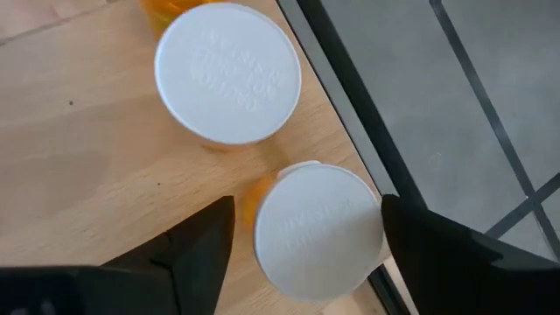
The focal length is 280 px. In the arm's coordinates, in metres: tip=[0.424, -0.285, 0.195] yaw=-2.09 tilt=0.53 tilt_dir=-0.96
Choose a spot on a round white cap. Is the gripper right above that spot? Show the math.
Round white cap: pixel (228, 71)
Where the gripper would land: (313, 206)
Error right in the picture: about -0.035 m
Error up in the picture: about 0.042 m
Picture right, in the arm's axes = (cos(yaw), sin(yaw)) = (cos(-2.09), sin(-2.09)) = (-0.496, -0.868)
Picture up, in the arm's axes = (-sin(yaw), cos(yaw)) = (0.868, -0.496)
Move = error right * picture right + error up * picture up = -0.035 * (-0.496, -0.868) + 0.042 * (0.868, -0.496) = (0.054, 0.010) m
New position = tip + move = (0.424, -0.285) + (0.054, 0.010) = (0.478, -0.275) m
Length of the move = sqrt(0.054^2 + 0.010^2) = 0.055 m
Lined up (within 0.02 m)? 0.055 >= 0.02, so no
